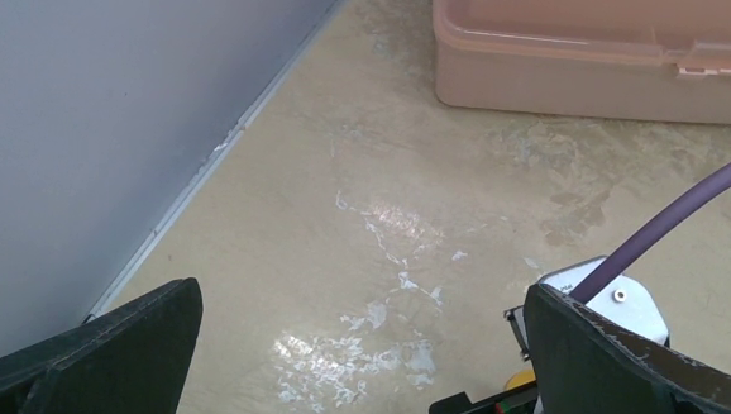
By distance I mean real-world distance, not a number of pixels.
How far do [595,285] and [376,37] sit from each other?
1.246 ft

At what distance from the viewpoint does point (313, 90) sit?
1.662ft

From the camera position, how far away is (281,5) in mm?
490

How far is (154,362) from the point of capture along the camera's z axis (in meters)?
0.120

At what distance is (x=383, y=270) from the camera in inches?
17.45

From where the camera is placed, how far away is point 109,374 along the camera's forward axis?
10.1cm

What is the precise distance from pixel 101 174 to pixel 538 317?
0.363 metres

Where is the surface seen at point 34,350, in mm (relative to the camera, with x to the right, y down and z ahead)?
(-58, 25, 98)

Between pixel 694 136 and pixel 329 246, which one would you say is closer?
pixel 329 246

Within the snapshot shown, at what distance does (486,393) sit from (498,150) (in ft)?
0.679

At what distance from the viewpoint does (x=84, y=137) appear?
0.375 m

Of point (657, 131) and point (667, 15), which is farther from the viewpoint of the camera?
point (657, 131)

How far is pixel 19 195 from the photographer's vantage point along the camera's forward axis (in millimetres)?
351

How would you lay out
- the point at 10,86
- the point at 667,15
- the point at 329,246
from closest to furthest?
the point at 10,86 → the point at 667,15 → the point at 329,246

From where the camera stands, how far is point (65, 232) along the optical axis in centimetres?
39.9

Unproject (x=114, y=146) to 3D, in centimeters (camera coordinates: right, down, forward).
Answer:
(-18.2, -4.4, 40.3)

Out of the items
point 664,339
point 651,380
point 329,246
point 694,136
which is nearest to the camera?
point 651,380

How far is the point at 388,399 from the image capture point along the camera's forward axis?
1.335 feet

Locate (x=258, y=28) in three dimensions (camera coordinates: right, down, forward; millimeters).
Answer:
(-93, -156, 479)

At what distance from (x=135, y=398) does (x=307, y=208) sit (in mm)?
354

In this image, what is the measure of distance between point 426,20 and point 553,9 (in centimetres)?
18.3

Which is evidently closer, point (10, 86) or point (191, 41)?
point (10, 86)

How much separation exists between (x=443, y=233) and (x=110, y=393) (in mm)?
371
